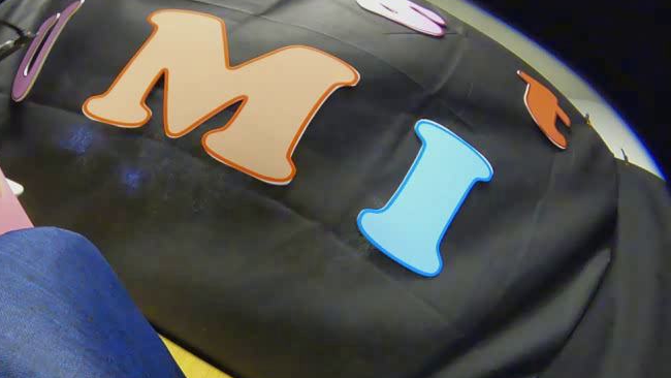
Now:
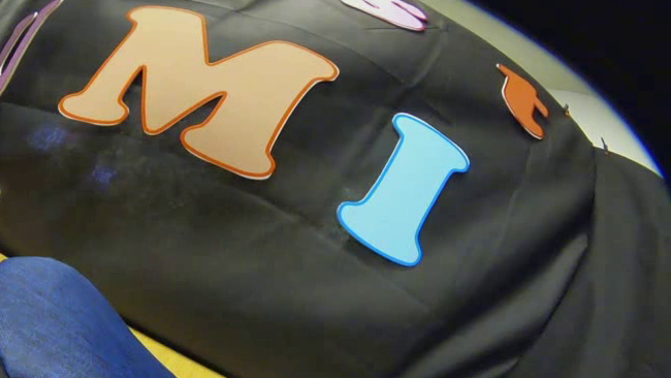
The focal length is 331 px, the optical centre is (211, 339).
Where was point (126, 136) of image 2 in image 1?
[149, 139]
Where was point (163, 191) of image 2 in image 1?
[185, 195]
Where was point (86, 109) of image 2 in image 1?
[109, 111]
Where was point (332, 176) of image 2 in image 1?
[354, 182]
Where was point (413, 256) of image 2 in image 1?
[434, 266]
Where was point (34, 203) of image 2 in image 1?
[58, 204]
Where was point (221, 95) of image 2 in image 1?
[242, 99]
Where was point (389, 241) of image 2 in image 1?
[410, 250]
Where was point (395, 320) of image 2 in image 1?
[414, 331]
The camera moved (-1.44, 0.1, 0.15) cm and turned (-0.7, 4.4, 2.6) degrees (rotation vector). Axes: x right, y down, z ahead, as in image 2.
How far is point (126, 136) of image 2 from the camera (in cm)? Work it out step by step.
Match in image 1: (149, 139)
Lens distortion: too large to triangulate
Depth ~ 42.4 cm
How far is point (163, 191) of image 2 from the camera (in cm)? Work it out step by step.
Match in image 1: (185, 195)
Lens distortion: too large to triangulate
Depth ~ 46.8 cm
